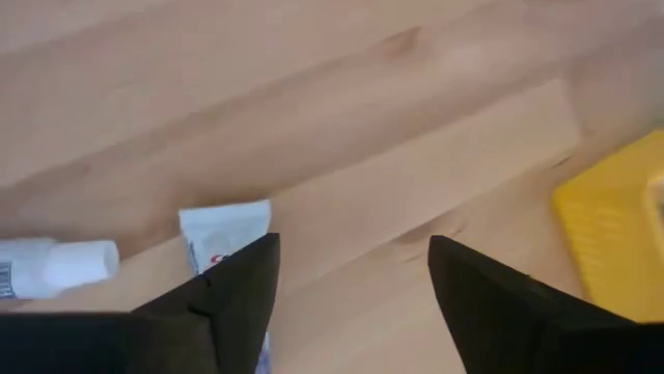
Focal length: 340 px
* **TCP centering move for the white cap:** 104 mm to the left, 14 mm down
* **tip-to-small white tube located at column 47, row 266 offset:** 114 mm to the left, 13 mm down, 9 mm forward
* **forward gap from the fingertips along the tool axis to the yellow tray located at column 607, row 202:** 45 mm
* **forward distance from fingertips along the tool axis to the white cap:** 12 mm
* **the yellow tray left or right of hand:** right
